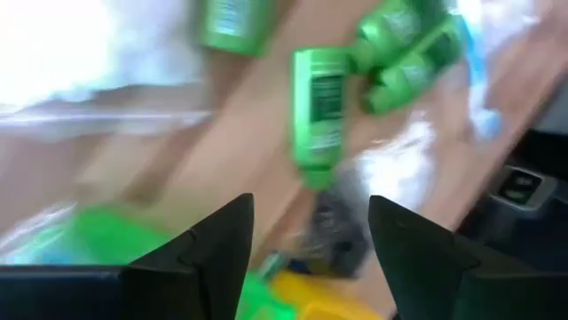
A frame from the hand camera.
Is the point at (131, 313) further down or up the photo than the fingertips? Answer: down
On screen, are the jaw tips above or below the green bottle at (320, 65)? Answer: below
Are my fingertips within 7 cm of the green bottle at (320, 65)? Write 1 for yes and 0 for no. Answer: 0
